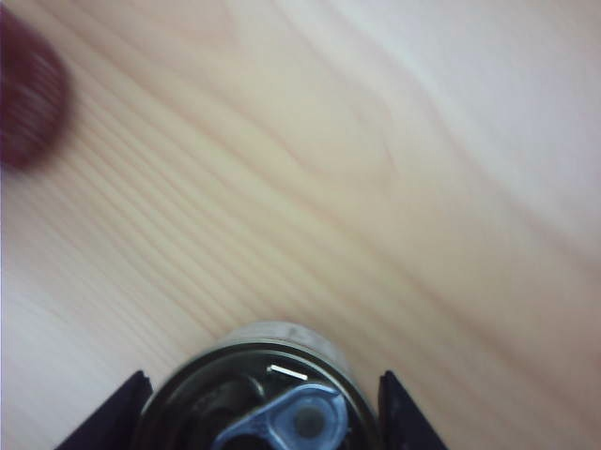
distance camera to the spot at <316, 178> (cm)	14.7
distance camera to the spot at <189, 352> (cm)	14.6
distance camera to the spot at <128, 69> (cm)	15.1
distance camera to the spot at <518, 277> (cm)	14.3
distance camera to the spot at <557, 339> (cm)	14.2
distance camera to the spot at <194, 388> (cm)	10.1
